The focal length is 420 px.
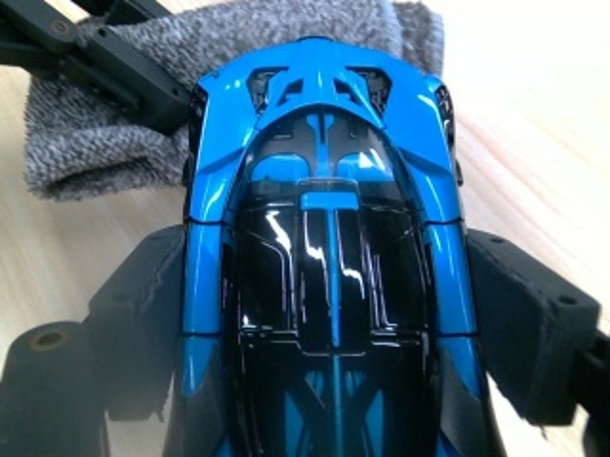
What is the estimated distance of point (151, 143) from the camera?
0.443ft

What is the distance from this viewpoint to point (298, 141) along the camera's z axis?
88 mm

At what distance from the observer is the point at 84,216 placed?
20.5 centimetres

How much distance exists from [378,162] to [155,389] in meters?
0.060

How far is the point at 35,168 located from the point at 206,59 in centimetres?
6.5

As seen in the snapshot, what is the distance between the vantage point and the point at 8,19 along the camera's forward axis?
4.27 inches

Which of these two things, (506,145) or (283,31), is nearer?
(283,31)

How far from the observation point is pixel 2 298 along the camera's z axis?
0.609 ft

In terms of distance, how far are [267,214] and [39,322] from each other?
0.158m

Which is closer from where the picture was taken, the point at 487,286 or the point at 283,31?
the point at 487,286

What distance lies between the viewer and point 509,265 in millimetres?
77

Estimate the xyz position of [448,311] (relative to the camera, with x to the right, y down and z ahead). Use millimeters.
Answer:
(28, 16, 81)

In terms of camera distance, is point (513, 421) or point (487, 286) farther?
point (513, 421)

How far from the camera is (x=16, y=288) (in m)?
0.188

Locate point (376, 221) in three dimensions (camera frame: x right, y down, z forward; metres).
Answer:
(0.014, -0.001, 0.083)

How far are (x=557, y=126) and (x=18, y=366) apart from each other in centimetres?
26.5

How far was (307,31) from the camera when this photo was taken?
0.443ft
